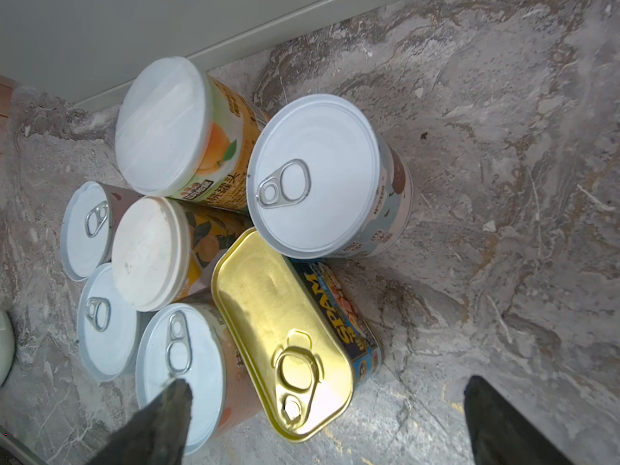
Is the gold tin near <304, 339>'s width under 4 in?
Yes
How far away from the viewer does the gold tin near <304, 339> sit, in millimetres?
I'd estimate 156 mm.
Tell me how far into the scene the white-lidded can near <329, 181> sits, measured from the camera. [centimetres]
Estimated at 14.6 cm.
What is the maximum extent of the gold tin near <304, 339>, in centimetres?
It measures roughly 10.2 cm.
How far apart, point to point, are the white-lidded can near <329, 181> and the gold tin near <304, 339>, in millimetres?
75 mm or so.
